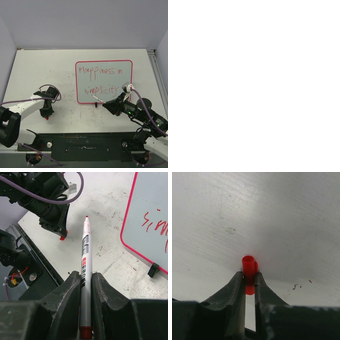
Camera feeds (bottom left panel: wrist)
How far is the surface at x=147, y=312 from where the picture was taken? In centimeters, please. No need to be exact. 3 centimeters
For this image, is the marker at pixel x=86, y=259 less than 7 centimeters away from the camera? no
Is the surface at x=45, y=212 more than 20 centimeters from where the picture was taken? yes
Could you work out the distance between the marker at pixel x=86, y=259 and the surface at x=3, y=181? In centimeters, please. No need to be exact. 27 centimeters
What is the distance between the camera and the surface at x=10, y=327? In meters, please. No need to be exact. 0.03 meters
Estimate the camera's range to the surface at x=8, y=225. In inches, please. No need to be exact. 30 inches
